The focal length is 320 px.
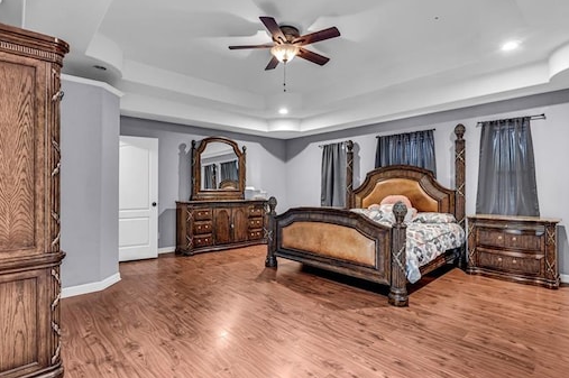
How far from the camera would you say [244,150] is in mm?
6933

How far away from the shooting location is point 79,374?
2.08 m

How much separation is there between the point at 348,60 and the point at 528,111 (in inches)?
102

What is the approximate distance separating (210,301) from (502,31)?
4309 mm

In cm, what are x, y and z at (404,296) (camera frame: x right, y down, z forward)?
(124, 112, 347)

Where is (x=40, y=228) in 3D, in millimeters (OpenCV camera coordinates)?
(-1521, 244, 1928)

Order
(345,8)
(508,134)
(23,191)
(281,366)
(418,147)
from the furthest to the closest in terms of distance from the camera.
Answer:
(418,147) → (508,134) → (345,8) → (281,366) → (23,191)

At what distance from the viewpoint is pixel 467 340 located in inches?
107

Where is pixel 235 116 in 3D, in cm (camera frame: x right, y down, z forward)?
(-101, -147, 641)

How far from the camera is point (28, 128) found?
73.5 inches

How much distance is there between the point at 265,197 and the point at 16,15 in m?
5.50

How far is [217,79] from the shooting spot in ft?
17.5

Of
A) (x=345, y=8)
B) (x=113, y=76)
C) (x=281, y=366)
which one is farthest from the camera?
(x=113, y=76)

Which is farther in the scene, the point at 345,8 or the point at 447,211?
the point at 447,211

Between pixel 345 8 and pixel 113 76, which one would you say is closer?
pixel 345 8

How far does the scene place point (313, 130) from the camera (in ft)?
22.8

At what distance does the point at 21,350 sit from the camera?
6.14 ft

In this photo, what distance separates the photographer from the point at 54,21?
102 inches

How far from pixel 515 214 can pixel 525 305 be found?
65.2 inches

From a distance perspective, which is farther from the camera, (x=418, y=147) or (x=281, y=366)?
(x=418, y=147)

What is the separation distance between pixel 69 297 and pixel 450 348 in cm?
376

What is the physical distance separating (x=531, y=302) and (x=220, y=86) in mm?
5276

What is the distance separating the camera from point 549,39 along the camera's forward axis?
3.57 m
